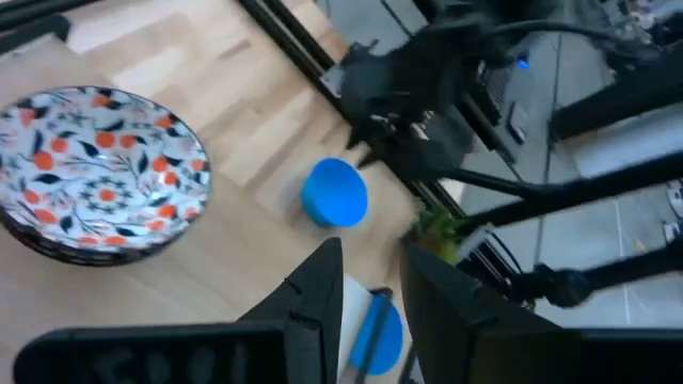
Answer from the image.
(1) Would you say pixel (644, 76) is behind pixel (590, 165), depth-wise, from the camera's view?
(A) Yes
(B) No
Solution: (B) No
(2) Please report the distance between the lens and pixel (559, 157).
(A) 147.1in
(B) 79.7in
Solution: (A) 147.1in
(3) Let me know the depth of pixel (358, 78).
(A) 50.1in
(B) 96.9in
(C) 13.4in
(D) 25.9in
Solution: (C) 13.4in
